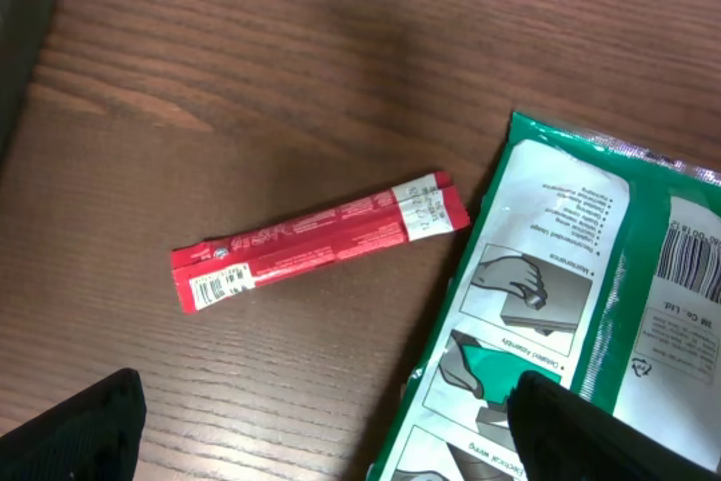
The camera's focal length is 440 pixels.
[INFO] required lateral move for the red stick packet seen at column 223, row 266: left
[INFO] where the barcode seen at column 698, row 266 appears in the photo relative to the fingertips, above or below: above
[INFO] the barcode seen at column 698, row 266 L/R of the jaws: right
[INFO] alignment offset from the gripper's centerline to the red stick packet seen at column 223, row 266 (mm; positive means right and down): (-51, 39)
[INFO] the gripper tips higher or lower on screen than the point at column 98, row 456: higher
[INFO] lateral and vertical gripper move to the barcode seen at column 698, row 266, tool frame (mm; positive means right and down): (178, 28)
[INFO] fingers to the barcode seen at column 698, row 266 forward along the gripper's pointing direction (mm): 106
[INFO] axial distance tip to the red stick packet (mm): 125
